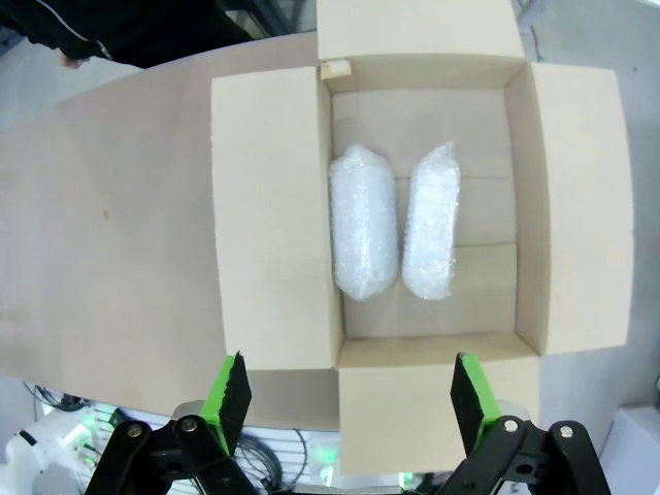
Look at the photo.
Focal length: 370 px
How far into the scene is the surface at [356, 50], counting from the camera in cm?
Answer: approximately 37.3 centimetres
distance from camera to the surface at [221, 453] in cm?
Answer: approximately 9.2 centimetres
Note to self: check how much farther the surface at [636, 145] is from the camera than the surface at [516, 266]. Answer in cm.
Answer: approximately 71.6 centimetres
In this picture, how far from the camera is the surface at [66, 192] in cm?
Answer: approximately 56.6 centimetres
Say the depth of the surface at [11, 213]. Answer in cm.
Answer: approximately 59.7 centimetres
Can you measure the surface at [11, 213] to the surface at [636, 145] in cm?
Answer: approximately 214.9 centimetres
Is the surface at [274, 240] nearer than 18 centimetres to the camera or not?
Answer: no
